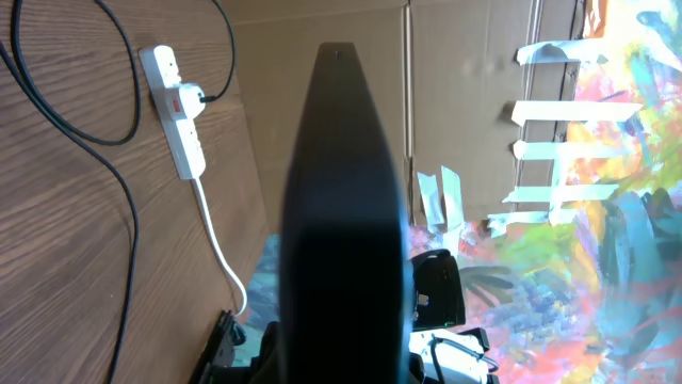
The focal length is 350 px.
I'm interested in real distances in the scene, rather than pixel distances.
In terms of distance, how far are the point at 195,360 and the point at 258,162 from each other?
56.1cm

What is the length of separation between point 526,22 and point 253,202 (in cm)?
82.5

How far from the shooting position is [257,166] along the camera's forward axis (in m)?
1.005

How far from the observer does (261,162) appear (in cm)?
100.0

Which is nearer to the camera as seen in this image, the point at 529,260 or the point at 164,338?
the point at 164,338

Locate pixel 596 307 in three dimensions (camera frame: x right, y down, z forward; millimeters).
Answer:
(893, 404, 1204)

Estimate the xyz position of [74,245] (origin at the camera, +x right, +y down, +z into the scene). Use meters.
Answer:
(-0.277, 0.055, 0.355)

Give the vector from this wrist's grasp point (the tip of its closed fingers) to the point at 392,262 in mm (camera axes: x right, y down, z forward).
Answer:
(8, -24, -49)

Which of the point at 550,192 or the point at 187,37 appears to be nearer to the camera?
the point at 187,37

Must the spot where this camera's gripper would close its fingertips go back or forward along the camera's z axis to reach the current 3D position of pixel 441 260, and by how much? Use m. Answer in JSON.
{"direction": "forward", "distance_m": 0.180}

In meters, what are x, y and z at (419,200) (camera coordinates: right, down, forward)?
(0.228, 0.022, 1.027)

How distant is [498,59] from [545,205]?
0.466 meters

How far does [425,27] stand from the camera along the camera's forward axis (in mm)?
838

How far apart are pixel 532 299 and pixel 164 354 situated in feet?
3.806

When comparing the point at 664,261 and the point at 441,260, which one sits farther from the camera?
the point at 664,261

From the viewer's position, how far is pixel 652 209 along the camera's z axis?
103.5 cm

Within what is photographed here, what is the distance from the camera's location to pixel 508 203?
1034mm

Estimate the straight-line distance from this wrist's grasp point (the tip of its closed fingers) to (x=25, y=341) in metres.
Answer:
0.355

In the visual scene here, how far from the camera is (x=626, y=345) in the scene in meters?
1.267

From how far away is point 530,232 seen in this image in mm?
1077

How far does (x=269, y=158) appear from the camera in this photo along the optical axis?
3.260 ft

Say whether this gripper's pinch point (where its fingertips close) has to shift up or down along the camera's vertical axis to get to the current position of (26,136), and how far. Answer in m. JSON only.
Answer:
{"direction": "up", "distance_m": 0.085}

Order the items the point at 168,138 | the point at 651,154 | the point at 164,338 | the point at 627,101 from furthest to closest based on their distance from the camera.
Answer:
the point at 651,154, the point at 627,101, the point at 168,138, the point at 164,338

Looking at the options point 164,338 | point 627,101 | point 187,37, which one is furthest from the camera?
point 627,101

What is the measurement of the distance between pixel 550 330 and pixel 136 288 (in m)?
1.362

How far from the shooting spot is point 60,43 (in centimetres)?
35.8

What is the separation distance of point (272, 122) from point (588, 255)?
108.0cm
